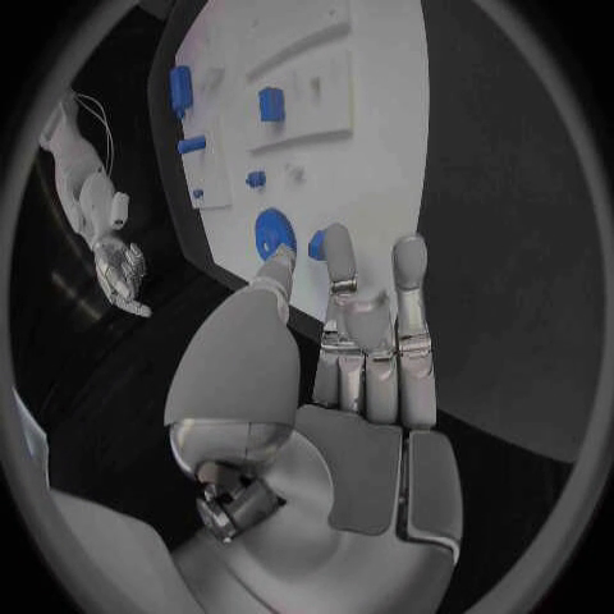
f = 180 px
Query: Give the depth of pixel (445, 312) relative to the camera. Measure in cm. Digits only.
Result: 13.8
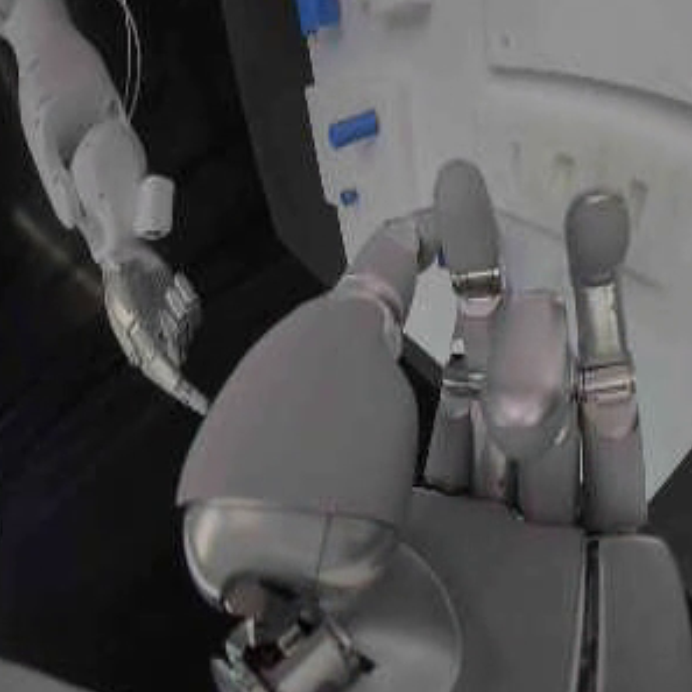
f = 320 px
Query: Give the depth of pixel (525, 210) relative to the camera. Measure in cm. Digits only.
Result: 14.0
